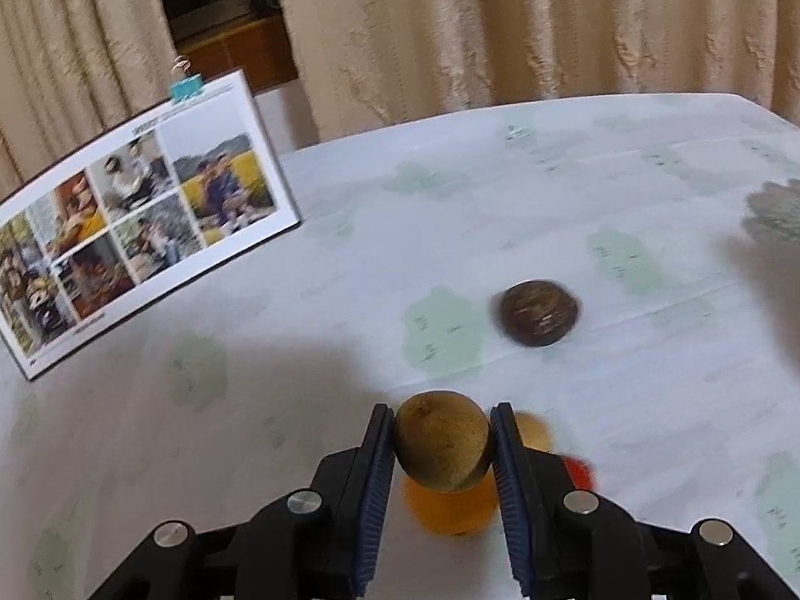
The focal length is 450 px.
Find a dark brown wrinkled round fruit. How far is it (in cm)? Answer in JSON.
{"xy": [539, 313], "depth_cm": 21.9}
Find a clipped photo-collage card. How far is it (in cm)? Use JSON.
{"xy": [132, 218], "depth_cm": 28.8}
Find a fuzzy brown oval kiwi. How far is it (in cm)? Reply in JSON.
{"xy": [442, 441], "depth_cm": 10.5}
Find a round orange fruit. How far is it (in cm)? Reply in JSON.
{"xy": [450, 511], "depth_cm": 14.5}
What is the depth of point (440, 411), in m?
0.110
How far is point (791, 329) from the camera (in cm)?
20.1
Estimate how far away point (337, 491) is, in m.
0.082
